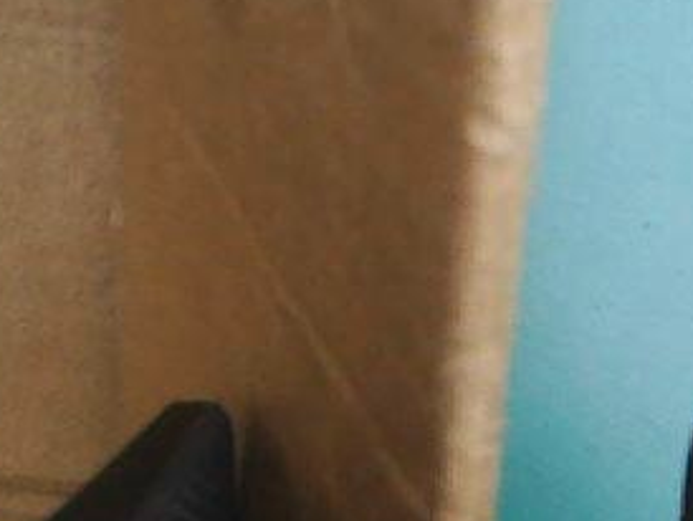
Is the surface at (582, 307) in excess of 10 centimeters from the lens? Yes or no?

yes

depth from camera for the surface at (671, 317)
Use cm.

21.5 centimeters

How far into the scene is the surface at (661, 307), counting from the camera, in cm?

21.5 centimeters

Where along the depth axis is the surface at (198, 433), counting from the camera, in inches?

4.4 inches

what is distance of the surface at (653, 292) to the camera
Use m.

0.215 meters

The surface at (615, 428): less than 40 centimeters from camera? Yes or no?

yes

